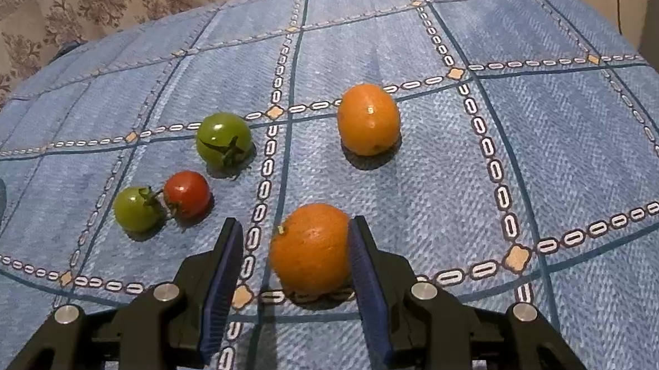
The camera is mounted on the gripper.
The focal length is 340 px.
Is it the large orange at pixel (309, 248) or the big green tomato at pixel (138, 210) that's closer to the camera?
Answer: The large orange.
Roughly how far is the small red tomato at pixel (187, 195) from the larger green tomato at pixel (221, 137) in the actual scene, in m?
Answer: 0.039 m.
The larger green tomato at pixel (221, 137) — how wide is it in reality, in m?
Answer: 0.034 m.
